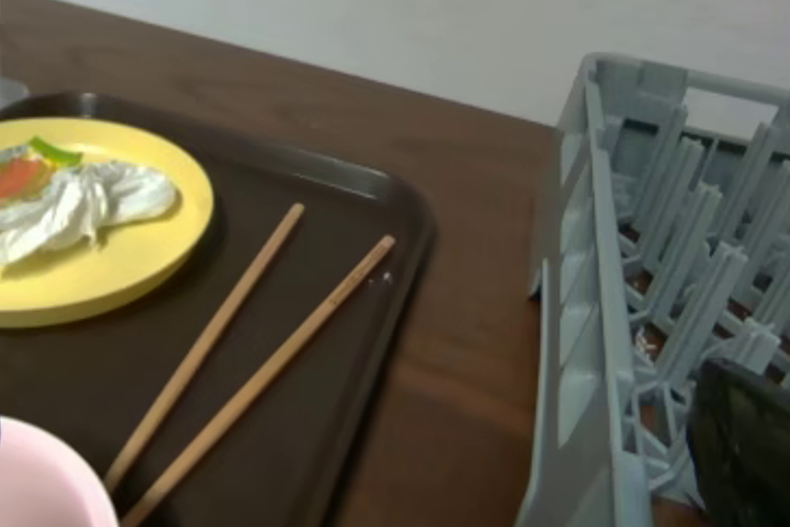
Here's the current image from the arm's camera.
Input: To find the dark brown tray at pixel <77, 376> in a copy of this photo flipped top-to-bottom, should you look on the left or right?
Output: left
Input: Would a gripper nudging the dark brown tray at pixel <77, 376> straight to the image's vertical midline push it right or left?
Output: right
